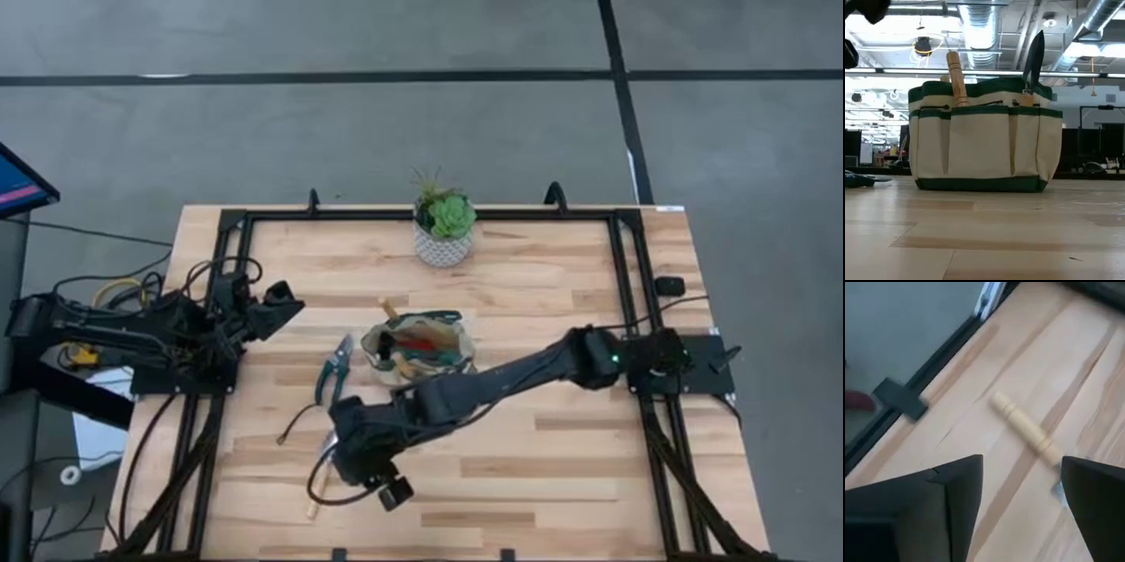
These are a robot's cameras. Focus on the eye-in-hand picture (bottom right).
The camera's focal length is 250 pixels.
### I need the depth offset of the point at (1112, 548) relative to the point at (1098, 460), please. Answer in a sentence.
I'd say -0.176m.

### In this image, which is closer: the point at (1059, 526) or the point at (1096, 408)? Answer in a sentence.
Pretty sure it's the point at (1059, 526).

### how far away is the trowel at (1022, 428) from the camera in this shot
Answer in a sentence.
The depth is 0.257m.

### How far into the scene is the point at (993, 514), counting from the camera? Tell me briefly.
Roughly 0.229m.

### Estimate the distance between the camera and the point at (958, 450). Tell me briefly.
0.253m, roughly.

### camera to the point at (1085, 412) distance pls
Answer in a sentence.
I'd estimate 0.266m.

